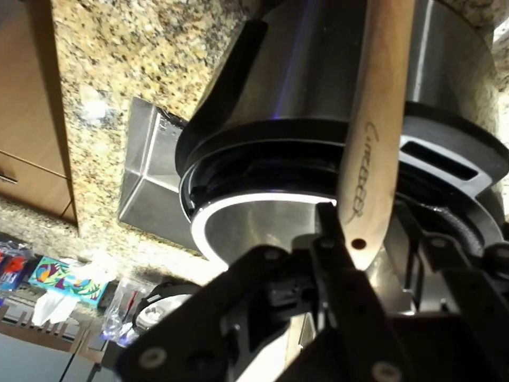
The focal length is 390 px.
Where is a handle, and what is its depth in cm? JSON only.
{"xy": [367, 176], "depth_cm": 14.6}
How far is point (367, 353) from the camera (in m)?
0.07
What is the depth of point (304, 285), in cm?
12.1
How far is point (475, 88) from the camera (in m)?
0.27
